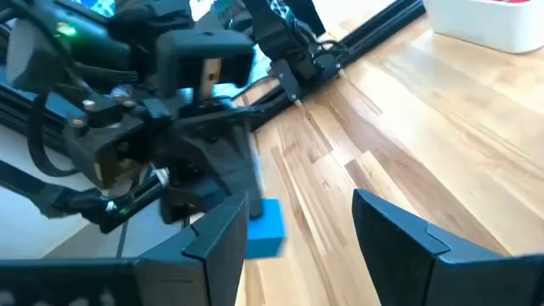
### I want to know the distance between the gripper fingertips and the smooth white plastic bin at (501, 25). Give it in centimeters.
approx 43 cm

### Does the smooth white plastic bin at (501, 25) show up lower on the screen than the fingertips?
no

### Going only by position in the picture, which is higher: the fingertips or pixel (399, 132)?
pixel (399, 132)

